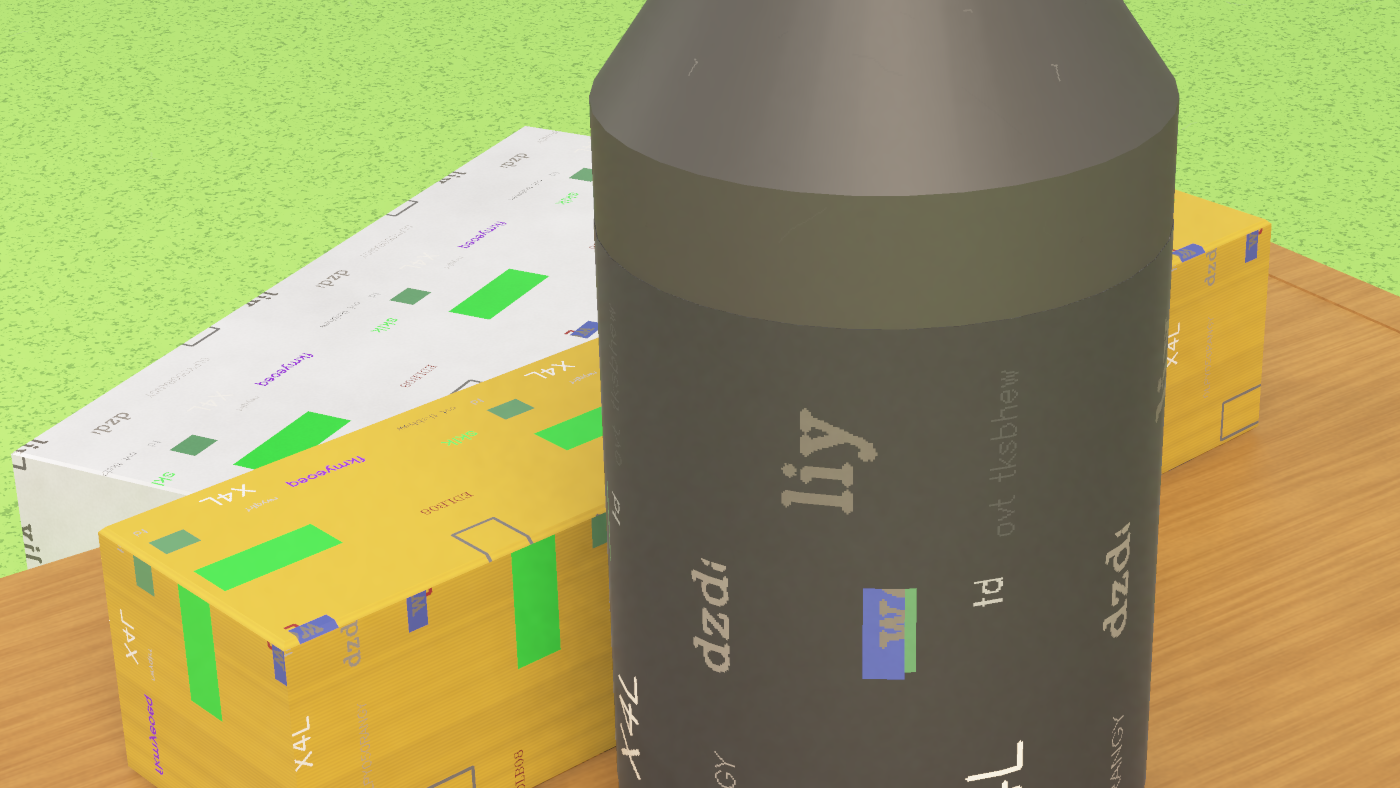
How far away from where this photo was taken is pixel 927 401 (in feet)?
1.000

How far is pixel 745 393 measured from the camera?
1.014 ft

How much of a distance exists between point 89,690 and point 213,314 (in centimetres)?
61.9

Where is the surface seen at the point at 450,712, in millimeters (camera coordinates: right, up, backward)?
(-32, -41, -371)

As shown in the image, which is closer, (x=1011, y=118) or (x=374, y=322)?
(x=1011, y=118)

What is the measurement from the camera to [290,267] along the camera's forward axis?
1059 millimetres

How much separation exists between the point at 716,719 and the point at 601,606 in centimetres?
5.7

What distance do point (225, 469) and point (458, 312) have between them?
0.387ft

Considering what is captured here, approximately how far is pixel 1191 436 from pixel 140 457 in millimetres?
408

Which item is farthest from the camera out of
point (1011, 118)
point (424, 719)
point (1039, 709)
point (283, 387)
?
point (283, 387)

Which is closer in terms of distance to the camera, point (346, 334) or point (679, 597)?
point (679, 597)

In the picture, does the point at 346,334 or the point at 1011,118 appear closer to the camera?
the point at 1011,118

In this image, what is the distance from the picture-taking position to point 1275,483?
0.462 metres

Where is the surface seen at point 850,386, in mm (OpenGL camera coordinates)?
(16, 1, -304)

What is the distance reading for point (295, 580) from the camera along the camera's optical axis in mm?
363

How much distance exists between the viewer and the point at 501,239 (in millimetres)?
936

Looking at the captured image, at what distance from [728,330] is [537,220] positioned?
0.648 metres

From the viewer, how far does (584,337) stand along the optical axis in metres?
0.865

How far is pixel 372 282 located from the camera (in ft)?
2.975

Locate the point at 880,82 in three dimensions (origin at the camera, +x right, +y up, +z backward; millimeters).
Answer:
(19, 32, -296)

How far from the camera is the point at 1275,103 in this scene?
1192 millimetres

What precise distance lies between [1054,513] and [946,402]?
0.021 metres

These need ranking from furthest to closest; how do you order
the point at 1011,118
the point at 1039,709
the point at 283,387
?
the point at 283,387
the point at 1039,709
the point at 1011,118
